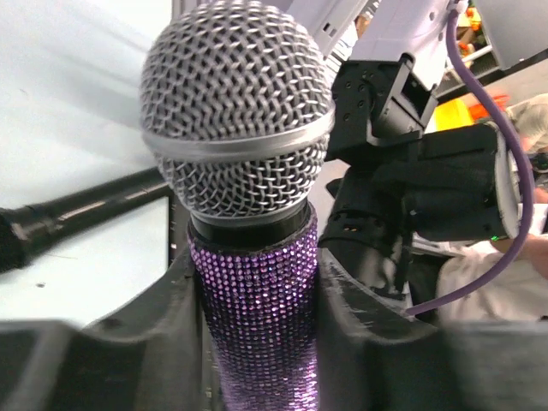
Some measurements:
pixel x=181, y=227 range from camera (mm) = 426
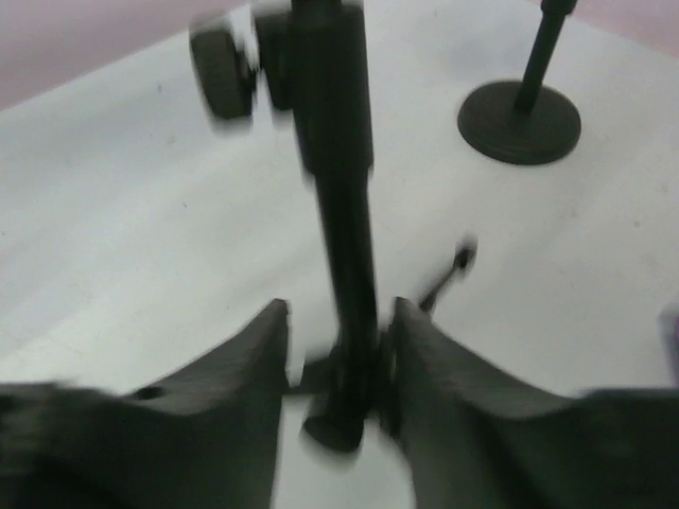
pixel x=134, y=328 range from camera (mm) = 317
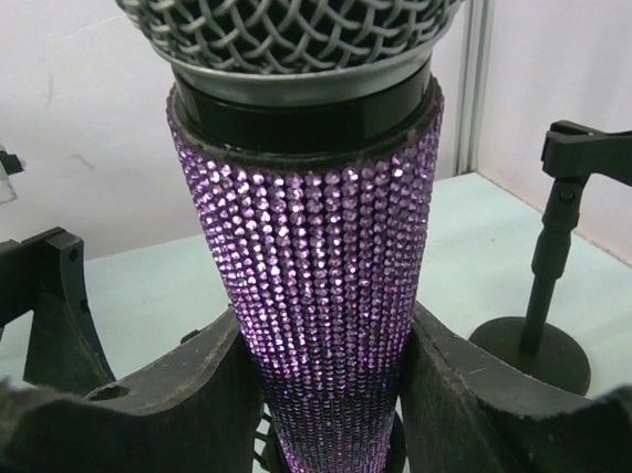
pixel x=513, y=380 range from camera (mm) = 78
